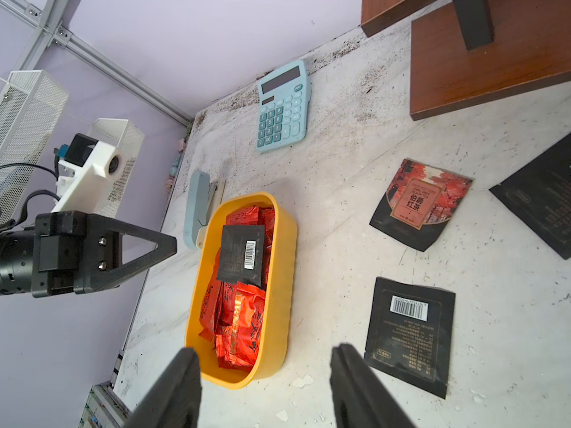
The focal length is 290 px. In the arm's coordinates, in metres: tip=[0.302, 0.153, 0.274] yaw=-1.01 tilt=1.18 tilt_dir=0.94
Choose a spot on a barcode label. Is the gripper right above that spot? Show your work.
Barcode label: pixel (413, 309)
Spot straight below the gripper: (457, 384)
Error right in the picture ≈ -0.019 m
Error up in the picture ≈ 0.062 m
Picture right, in the arm's axes = (cos(yaw), sin(yaw)) = (cos(-1.01), sin(-1.01)) = (0.532, -0.847)
Picture up, in the arm's axes = (-sin(yaw), cos(yaw)) = (0.847, 0.532)
Move = error right * picture right + error up * picture up = -0.019 * (0.532, -0.847) + 0.062 * (0.847, 0.532) = (0.042, 0.049) m
New position = tip + move = (0.302, 0.153) + (0.042, 0.049) = (0.344, 0.202) m
Length of the move = sqrt(0.042^2 + 0.049^2) = 0.065 m
Lined up (within 0.02 m)? 0.065 >= 0.02, so no
